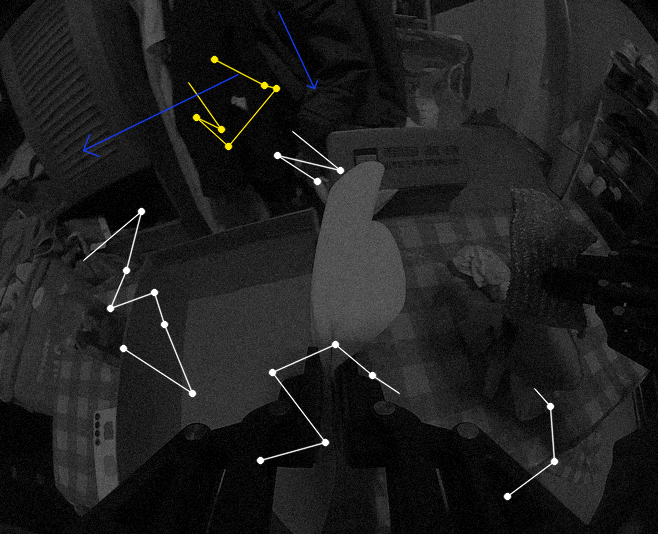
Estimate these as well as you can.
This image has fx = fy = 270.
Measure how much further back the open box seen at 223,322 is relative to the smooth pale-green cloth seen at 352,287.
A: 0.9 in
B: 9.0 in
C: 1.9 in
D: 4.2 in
B: 9.0 in
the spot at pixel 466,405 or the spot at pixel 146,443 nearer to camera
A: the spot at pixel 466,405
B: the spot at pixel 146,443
B: the spot at pixel 146,443
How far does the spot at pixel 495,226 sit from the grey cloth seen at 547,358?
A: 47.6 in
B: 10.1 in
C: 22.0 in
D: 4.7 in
B: 10.1 in
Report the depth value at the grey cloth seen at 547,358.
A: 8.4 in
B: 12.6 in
A: 8.4 in
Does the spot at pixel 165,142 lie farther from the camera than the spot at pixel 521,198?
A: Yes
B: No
A: Yes
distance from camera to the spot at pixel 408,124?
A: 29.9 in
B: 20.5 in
B: 20.5 in
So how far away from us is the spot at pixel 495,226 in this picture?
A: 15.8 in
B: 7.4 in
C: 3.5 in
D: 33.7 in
A: 15.8 in
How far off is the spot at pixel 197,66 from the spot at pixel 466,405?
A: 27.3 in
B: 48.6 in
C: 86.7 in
A: 27.3 in
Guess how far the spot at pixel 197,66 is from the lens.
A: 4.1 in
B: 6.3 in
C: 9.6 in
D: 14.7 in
D: 14.7 in
